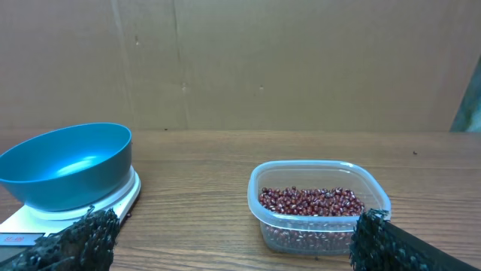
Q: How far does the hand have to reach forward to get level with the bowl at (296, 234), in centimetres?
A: 12.4 centimetres
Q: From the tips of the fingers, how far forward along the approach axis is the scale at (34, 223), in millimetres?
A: 170 millimetres
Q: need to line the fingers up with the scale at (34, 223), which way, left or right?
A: left
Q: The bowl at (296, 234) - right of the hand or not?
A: yes
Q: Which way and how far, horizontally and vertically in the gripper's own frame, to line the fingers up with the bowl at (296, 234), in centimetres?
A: right 6.2 centimetres, down 13.8 centimetres
